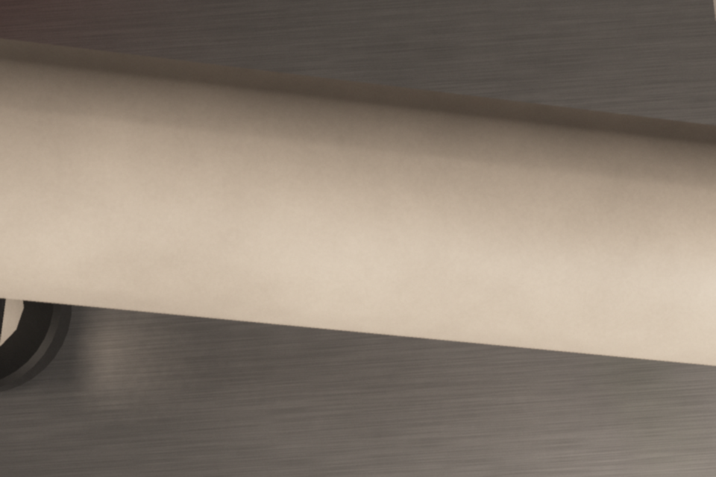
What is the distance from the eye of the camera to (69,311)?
0.798m

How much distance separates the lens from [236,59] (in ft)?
2.735

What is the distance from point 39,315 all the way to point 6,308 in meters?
0.035

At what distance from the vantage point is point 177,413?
79.5cm

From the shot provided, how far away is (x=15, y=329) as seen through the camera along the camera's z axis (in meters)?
0.769

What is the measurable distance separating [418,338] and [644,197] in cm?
51.0

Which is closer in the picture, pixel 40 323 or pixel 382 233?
pixel 382 233

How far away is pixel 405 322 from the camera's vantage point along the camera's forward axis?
0.305 meters

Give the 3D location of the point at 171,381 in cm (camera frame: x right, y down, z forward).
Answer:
(-12.5, 9.6, 79.9)

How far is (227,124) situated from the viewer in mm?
286

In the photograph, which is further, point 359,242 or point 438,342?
point 438,342

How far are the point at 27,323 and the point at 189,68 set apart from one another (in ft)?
1.675

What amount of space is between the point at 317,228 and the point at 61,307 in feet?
1.727

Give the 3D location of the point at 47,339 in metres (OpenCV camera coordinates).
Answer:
(-0.201, 0.065, 0.771)

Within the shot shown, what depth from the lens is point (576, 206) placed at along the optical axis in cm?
29.4

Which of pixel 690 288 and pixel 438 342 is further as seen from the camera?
pixel 438 342

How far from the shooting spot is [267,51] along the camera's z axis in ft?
2.736

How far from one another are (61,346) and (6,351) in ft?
0.136

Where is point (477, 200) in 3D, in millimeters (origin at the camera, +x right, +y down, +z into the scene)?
(29, -9, 291)

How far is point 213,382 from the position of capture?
0.798 meters

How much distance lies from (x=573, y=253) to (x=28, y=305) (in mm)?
550
